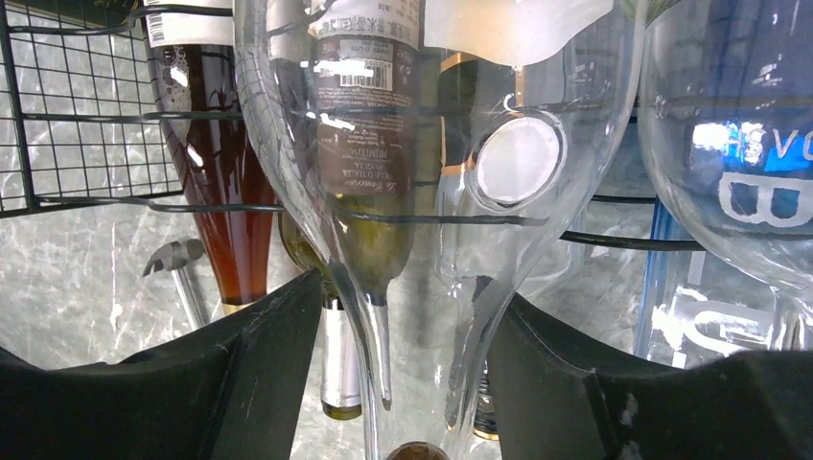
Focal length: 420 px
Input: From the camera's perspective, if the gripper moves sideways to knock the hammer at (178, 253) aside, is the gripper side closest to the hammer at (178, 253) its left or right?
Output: Left
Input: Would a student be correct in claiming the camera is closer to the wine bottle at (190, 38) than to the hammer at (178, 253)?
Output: Yes
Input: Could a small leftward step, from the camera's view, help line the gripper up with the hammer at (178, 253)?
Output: Yes
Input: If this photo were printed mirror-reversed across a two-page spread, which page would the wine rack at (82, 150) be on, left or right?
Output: Right
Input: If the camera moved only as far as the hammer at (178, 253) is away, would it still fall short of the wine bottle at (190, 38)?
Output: No
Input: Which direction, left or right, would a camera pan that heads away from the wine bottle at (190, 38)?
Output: Right
